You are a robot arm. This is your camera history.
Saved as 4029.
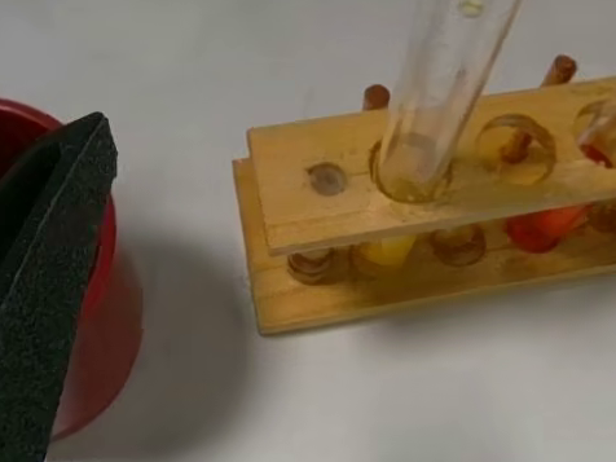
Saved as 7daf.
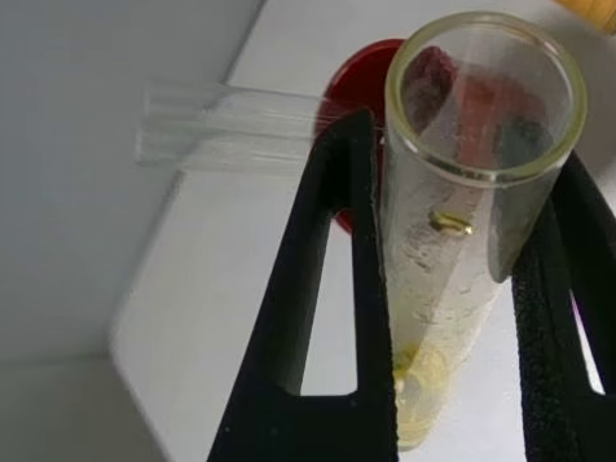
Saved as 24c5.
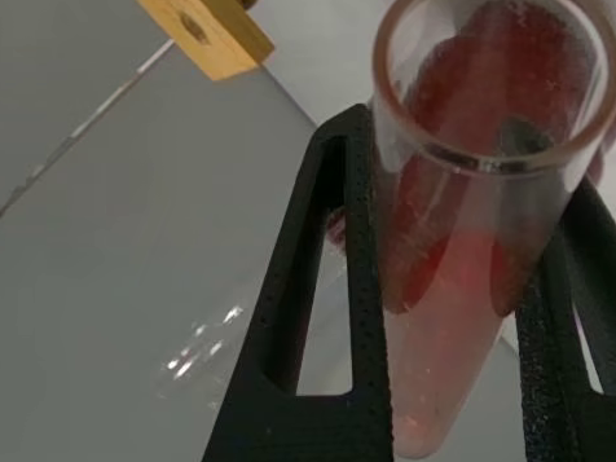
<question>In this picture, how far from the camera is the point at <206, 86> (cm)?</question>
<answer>45.9 cm</answer>
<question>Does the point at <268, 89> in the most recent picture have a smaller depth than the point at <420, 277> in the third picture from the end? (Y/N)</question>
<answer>N</answer>
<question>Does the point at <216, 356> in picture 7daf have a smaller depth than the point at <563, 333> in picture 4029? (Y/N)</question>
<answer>N</answer>
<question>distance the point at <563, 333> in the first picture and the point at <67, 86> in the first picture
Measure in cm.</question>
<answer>21.2 cm</answer>
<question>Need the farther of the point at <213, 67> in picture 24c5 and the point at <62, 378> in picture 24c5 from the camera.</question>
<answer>the point at <62, 378> in picture 24c5</answer>
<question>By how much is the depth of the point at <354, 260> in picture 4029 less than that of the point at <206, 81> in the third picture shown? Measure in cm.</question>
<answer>16.5 cm</answer>
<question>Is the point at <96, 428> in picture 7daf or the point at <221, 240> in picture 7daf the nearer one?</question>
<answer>the point at <221, 240> in picture 7daf</answer>
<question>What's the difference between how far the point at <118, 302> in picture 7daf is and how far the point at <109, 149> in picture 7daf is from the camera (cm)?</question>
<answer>10.7 cm</answer>
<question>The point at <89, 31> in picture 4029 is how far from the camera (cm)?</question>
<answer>34.4 cm</answer>
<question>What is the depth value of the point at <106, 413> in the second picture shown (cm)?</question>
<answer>75.1 cm</answer>
